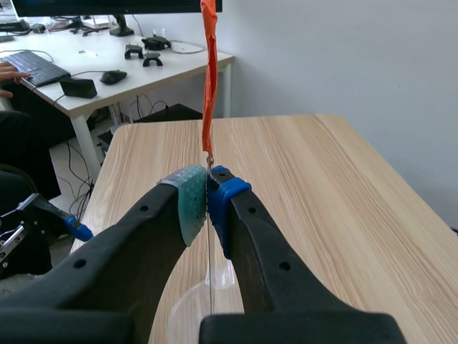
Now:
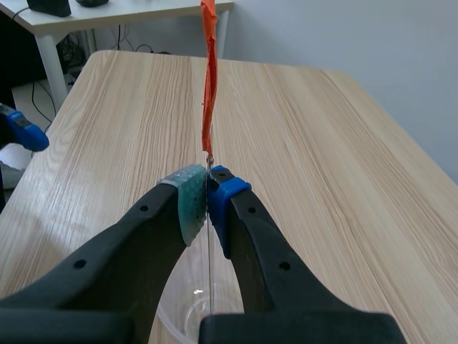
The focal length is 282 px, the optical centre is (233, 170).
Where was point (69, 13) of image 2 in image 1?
[96, 94]
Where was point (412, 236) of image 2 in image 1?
[393, 272]
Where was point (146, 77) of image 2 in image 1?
[161, 146]
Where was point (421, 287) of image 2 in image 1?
[399, 320]
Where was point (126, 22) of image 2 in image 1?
[142, 91]
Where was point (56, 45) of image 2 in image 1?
[87, 120]
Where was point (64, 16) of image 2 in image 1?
[92, 97]
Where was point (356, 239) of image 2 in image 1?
[341, 280]
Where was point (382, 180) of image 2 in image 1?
[368, 220]
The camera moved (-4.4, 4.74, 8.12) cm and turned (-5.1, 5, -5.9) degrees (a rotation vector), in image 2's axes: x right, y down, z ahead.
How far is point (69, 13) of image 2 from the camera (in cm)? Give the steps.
Match in image 1: (96, 94)
Lens distortion: small
With the camera's turn undone = (96, 94) rotated by (5.1, -5, 5.9) degrees = (70, 46)
Parallax in y = 46 - 13 = 33 px
Pixels from centre = 46 - 170 = -124 px
Depth = (focal length * move down - pixels from centre * move ahead) / parallax = (282 * 4.74 - (-124) * 8.12) / 33 = (1336.68 - (-1006.88)) / 33 = 2343.56 / 33 = 71.0 cm
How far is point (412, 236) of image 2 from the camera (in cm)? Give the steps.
Match in image 1: (393, 272)
Lens distortion: small
With the camera's turn undone = (393, 272) rotated by (5.1, -5, 5.9) degrees = (349, 254)
Parallax in x = 349 - 412 = -63 px
Pixels from centre = 349 - 233 = 116 px
Depth = (focal length * move right - pixels from centre * move ahead) / parallax = (282 * (-4.4) - 116 * 8.12) / (-63) = (-1240.8 - 941.92) / (-63) = -2182.72 / (-63) = 34.6 cm
